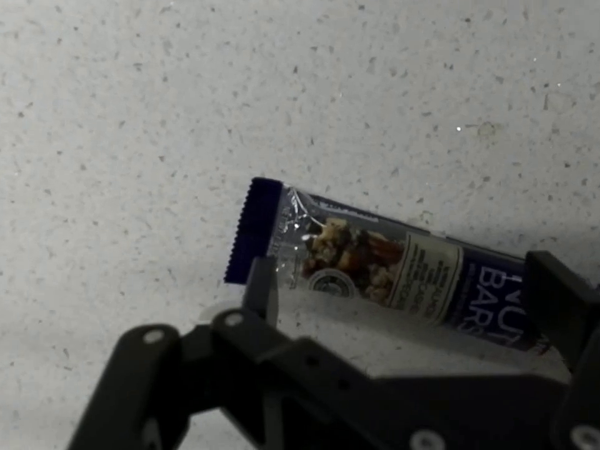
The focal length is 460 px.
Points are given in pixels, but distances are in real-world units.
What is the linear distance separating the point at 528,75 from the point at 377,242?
0.286 ft

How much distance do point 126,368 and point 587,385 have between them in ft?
0.29

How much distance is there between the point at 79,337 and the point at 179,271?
63 mm

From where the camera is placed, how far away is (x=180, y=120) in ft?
0.63

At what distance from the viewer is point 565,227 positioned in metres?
0.19

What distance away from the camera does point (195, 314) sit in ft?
0.71

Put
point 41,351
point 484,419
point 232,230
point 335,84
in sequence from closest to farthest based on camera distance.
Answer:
point 484,419
point 335,84
point 232,230
point 41,351

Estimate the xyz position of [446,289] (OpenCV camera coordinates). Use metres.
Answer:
(0.058, 0.025, 0.180)

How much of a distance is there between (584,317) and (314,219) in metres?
0.10

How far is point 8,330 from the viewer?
0.750 ft

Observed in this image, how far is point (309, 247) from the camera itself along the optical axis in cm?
18.7

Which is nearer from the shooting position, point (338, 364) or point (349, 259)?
point (338, 364)

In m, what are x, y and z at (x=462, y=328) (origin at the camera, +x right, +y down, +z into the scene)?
(0.067, 0.043, 0.187)

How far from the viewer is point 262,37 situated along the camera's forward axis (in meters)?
0.18

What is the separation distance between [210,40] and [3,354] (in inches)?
7.27

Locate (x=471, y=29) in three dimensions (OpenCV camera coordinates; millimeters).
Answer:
(66, -75, 172)

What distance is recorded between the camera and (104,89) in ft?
0.63

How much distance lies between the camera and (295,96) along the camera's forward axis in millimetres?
186

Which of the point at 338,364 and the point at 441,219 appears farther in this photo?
the point at 441,219

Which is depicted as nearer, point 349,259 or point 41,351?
point 349,259

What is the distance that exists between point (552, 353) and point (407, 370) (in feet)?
0.21

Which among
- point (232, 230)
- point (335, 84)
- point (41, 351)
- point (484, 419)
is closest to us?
point (484, 419)

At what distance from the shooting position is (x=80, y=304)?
0.725 feet
